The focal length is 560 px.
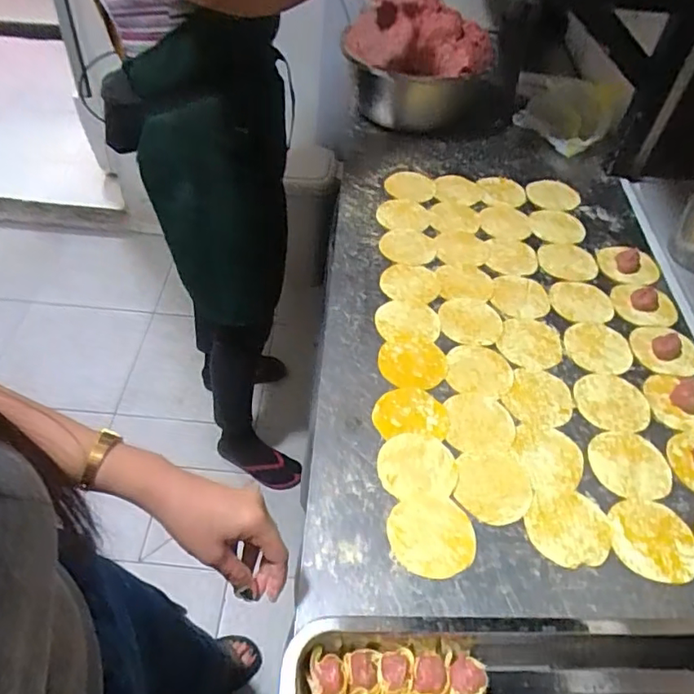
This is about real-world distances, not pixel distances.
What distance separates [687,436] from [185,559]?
1030 millimetres

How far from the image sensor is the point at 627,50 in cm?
89.1

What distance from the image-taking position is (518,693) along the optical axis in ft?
1.541

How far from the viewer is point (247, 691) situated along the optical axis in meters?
1.162

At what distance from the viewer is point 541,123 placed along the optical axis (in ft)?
3.601

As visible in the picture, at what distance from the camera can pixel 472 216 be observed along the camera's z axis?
89.1 centimetres

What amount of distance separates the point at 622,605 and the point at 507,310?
1.229ft

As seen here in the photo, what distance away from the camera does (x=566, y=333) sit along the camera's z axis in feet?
2.442

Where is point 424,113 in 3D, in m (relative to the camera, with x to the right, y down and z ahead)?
(0.146, -0.442, 1.071)

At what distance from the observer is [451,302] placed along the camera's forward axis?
0.769 metres

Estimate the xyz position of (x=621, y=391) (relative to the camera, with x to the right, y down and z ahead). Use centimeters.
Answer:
(32.9, 5.3, 69.0)

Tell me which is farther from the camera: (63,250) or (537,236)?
(63,250)

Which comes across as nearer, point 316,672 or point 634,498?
point 316,672

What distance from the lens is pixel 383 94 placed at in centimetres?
100.7

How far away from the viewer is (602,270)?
0.828 metres

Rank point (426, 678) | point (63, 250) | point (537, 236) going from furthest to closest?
point (63, 250)
point (537, 236)
point (426, 678)

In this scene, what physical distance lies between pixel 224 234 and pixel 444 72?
48.9 cm

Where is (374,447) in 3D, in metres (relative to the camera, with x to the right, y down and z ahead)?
(0.030, 0.109, 0.615)

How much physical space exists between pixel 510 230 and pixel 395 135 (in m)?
0.307

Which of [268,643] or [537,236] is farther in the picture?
[268,643]

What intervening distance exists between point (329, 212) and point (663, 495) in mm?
1193

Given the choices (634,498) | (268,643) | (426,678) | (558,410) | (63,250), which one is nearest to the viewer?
(426,678)

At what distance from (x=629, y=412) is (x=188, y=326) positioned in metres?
1.371
